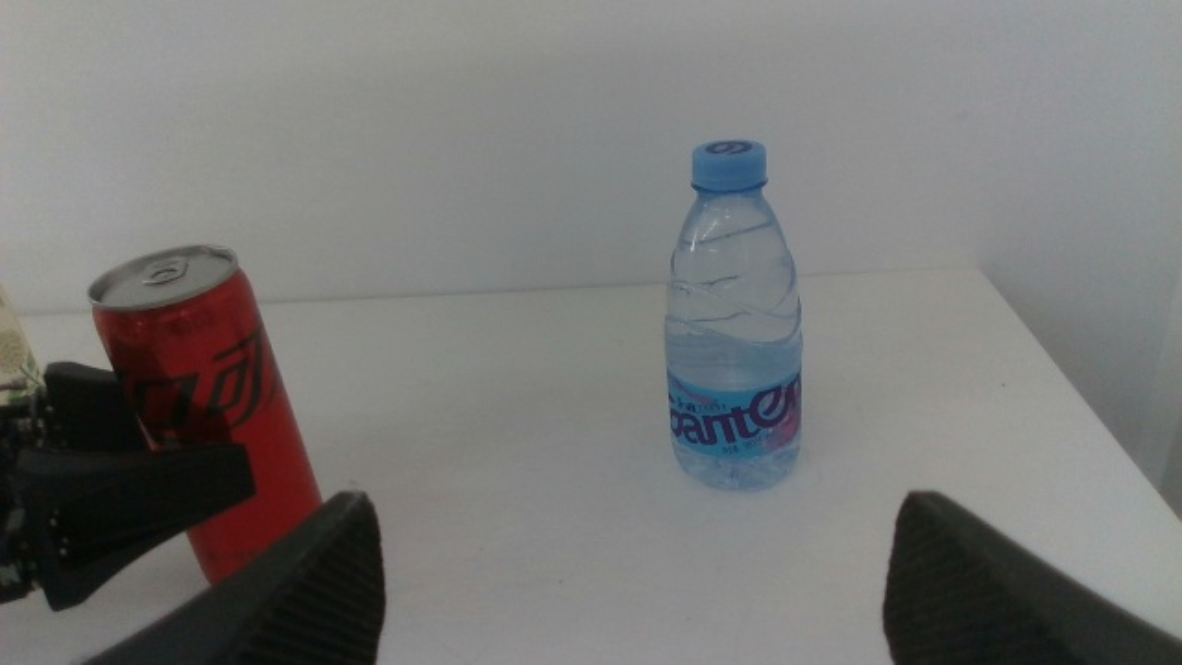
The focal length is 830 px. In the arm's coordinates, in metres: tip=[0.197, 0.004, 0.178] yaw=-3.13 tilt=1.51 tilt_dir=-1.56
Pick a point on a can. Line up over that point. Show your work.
Can: at (185, 416)
Where the gripper would land: below the picture
Gap right in the picture ≈ -0.153 m
Gap up in the picture ≈ 0.160 m
Picture right, in the arm's axes = (cos(yaw), sin(yaw)) = (cos(-3.13), sin(-3.13)) = (-1.000, -0.012)
Picture up, in the arm's axes = (-sin(yaw), cos(yaw)) = (0.012, -1.000)
Move = gap right × picture right + gap up × picture up = -0.153 × (-1.000, -0.012) + 0.160 × (0.012, -1.000) = (0.155, -0.158) m
Goal = tip + move = (0.197, 0.004) + (0.155, -0.158) = (0.352, -0.154) m
Length of the move = √(0.155² + (-0.158)²) = 0.221 m
Lined up before moving (within 0.02 m)? 0.221 ≥ 0.02, so no
